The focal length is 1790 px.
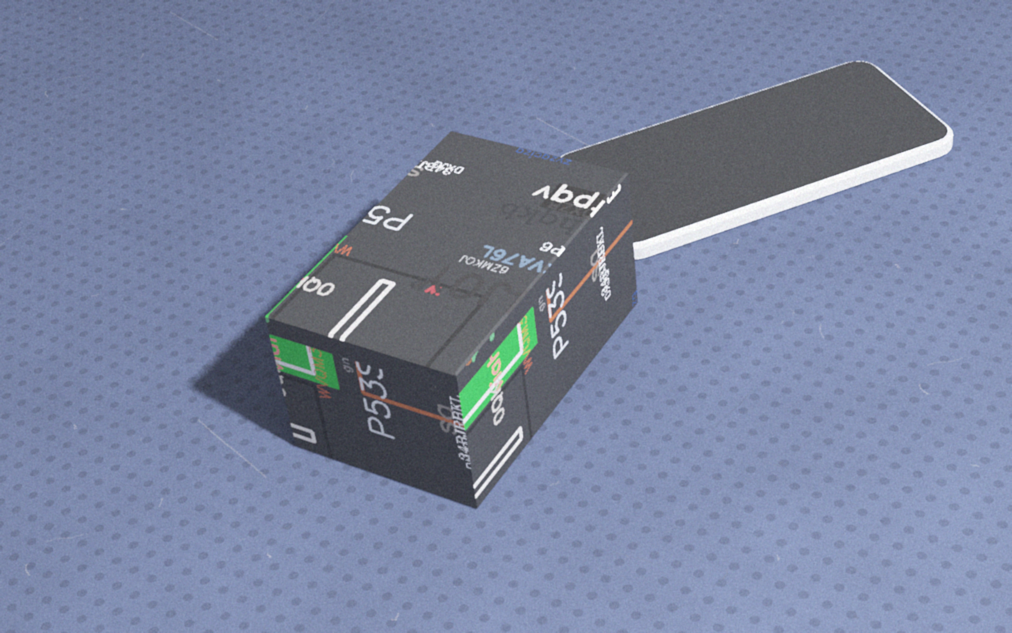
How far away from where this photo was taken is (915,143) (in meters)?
0.730

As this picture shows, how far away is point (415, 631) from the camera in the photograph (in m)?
0.566

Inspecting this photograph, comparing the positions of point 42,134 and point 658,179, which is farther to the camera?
point 42,134

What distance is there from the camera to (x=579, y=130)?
777 millimetres

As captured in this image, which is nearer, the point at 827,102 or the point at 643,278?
the point at 643,278

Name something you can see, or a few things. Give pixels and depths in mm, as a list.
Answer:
- phone (767,153): 735 mm

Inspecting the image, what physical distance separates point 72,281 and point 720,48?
308mm

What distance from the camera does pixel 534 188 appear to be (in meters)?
0.641

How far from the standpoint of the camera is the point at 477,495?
60.1 centimetres

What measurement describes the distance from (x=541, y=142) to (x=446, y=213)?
14.9cm

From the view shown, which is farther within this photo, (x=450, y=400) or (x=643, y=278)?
(x=643, y=278)

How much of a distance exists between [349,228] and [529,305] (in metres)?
0.160

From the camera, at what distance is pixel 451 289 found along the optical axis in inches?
23.63

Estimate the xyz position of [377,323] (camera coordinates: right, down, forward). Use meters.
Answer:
(-0.042, 0.002, 0.590)

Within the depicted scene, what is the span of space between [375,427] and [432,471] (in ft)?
0.079

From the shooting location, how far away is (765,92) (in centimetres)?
77.0

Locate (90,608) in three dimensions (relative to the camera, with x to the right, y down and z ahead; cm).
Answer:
(-13.6, 9.6, 58.8)

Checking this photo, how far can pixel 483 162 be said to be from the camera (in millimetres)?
657
